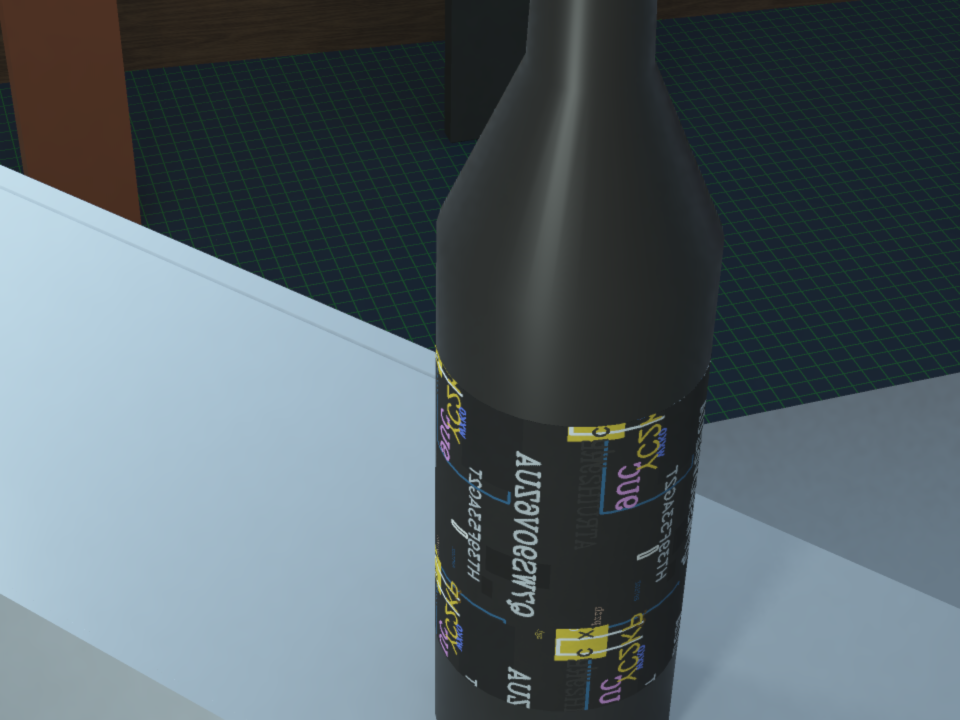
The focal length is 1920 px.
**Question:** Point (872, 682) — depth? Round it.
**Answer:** 63 centimetres

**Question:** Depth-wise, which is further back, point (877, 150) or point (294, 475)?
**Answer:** point (877, 150)

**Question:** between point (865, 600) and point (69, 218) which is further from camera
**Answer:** point (69, 218)

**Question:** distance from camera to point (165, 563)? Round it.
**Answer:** 67 centimetres

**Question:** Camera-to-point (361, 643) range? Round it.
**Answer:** 64 centimetres

